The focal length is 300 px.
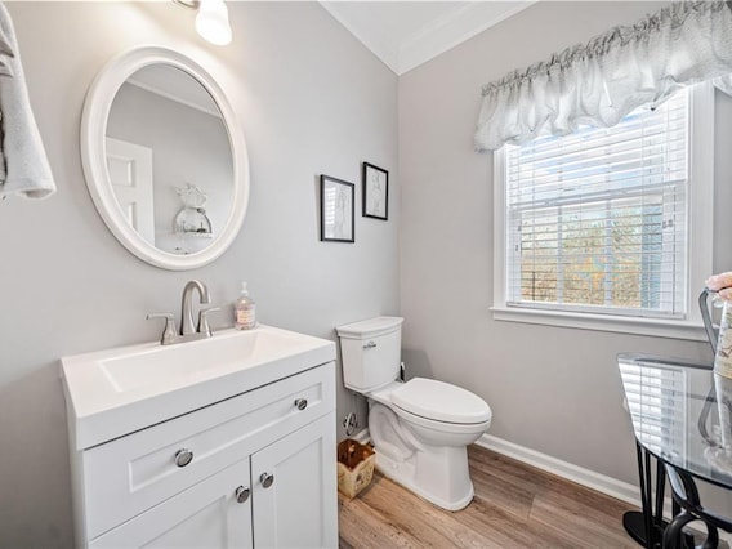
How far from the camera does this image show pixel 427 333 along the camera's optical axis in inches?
83.9

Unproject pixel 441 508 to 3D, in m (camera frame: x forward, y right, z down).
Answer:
(1.44, 0.35, 1.09)

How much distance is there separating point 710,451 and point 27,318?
172cm

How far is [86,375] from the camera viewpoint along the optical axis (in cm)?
74

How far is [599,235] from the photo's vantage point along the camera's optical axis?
1581mm

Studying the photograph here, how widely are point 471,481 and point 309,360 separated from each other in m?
1.23

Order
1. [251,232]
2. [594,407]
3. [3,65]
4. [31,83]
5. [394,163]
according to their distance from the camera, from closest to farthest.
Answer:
[3,65], [31,83], [251,232], [594,407], [394,163]

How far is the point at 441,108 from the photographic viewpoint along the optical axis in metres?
2.01

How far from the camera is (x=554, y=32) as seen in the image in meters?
1.61

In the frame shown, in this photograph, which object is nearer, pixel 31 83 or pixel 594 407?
pixel 31 83

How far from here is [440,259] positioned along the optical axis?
205 cm

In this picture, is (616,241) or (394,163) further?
(394,163)

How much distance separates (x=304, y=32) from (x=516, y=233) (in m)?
1.59

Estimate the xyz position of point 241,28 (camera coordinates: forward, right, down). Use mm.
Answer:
(1296, -547, -1071)

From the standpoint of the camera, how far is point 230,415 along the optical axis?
0.77 m

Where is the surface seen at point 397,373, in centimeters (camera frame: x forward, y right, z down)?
(188, 19, 61)

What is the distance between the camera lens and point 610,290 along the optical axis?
5.13 ft

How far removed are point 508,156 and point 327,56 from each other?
46.3 inches

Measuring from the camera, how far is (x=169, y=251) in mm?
1076

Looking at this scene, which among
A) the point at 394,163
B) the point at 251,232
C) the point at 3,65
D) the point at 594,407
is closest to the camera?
the point at 3,65

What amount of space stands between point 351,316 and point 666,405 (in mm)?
1330

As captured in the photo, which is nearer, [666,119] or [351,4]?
[666,119]

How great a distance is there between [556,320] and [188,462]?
68.2 inches
